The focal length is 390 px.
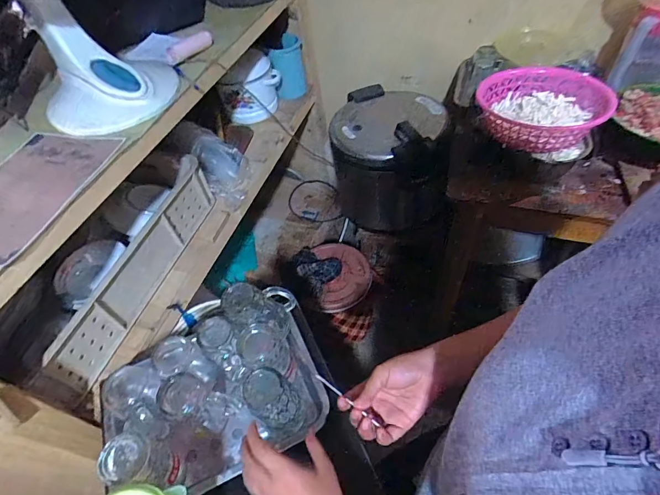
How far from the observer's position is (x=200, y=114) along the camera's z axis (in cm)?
124.8

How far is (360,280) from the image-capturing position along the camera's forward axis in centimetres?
138.1

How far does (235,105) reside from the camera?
48.93 inches

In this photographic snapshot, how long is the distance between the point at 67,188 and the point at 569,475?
0.74 m

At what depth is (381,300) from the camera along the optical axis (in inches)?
60.33

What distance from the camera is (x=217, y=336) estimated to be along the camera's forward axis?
639 mm

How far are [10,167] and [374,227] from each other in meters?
1.01

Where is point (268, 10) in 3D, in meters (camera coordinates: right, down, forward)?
(-0.181, -0.700, 1.145)

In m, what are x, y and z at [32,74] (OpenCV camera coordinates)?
(-0.699, -0.406, 0.910)

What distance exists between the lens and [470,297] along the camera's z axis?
4.971 ft

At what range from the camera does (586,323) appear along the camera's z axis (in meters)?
0.26

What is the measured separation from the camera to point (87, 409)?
0.74m

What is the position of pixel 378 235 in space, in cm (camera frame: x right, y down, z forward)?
(17.6, -4.3, 140.5)

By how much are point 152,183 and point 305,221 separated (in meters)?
0.74

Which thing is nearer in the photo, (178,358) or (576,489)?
(576,489)

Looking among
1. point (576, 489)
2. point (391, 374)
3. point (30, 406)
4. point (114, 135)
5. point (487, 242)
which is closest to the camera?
point (576, 489)

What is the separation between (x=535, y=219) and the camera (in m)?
0.89

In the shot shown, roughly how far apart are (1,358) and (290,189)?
1.23 meters

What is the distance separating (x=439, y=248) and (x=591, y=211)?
1.927 feet

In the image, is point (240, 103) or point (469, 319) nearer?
point (240, 103)

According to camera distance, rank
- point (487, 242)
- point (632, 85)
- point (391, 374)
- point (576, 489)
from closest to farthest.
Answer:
point (576, 489)
point (391, 374)
point (632, 85)
point (487, 242)

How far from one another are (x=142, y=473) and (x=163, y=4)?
111.5cm

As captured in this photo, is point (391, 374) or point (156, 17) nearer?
point (391, 374)
